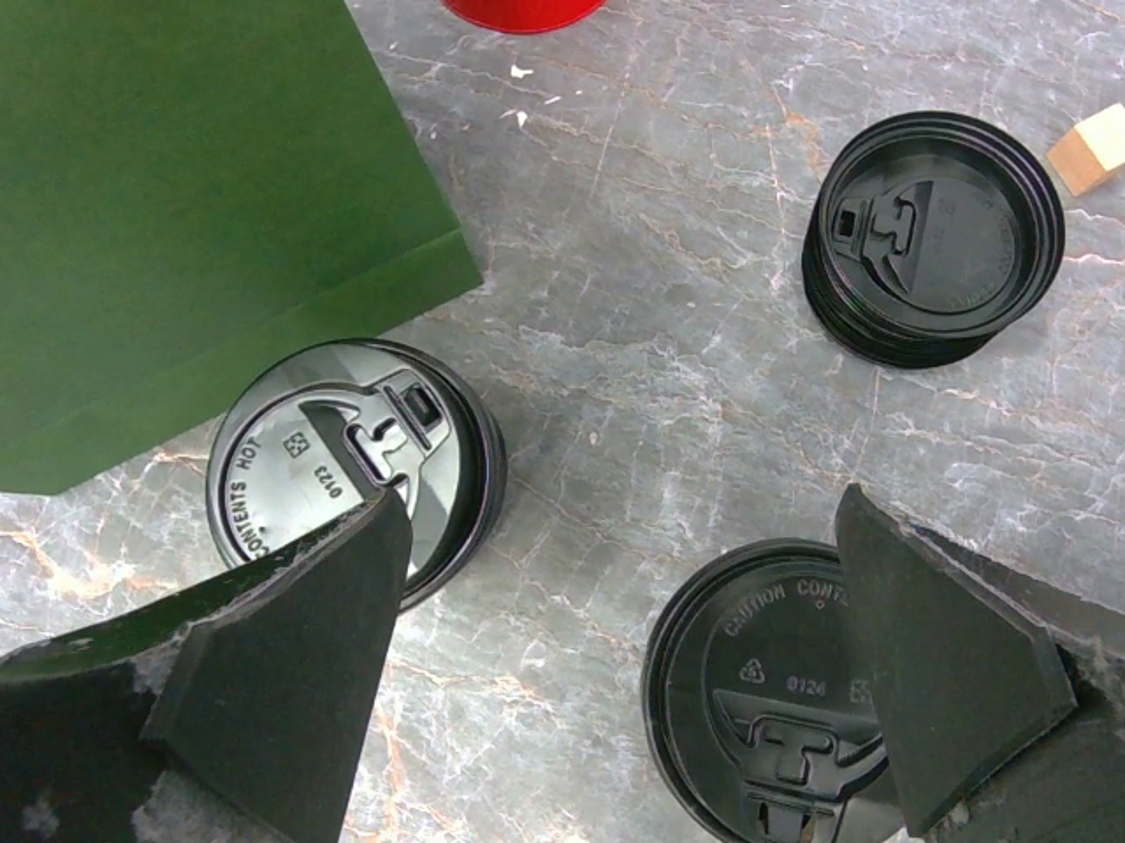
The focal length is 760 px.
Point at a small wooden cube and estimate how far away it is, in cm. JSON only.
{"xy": [1106, 141], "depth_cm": 33.0}
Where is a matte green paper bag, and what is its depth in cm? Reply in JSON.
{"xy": [169, 215], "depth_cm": 19.3}
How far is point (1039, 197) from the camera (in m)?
0.288
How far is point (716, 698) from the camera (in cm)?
21.2
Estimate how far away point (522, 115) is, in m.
0.361
